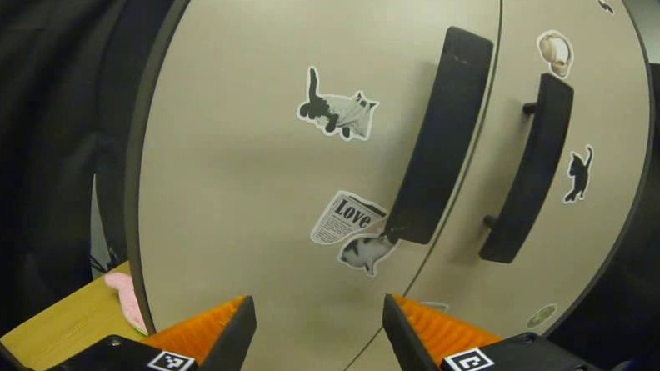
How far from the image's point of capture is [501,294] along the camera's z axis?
0.22 metres

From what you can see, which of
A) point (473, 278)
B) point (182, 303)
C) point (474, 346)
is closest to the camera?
point (474, 346)

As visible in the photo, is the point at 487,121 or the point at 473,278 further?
the point at 473,278

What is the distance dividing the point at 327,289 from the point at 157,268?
195mm

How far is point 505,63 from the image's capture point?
0.512 feet

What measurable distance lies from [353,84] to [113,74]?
819 millimetres

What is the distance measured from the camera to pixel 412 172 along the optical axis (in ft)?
0.48

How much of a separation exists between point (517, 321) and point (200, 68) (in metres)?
0.47

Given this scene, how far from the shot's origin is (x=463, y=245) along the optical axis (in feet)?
0.67

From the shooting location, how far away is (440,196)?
0.15 metres

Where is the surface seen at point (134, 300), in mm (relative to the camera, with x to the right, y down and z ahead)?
(-407, 285, 401)

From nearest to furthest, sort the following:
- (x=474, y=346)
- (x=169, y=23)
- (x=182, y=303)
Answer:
(x=474, y=346)
(x=169, y=23)
(x=182, y=303)

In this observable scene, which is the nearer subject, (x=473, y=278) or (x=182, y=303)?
(x=473, y=278)

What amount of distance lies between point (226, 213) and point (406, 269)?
0.16 m

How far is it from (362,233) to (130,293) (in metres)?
0.54

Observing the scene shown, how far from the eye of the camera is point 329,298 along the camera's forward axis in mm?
229

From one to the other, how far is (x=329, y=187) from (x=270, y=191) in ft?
0.15

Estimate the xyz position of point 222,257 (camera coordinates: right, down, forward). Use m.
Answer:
(-0.100, 0.078, 0.228)

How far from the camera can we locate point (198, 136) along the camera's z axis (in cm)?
19.6

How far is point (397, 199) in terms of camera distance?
154 millimetres

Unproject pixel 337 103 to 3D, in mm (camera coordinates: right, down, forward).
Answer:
(6, -65, 178)

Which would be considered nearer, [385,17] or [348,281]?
[385,17]

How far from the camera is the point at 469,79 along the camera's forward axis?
0.411 ft
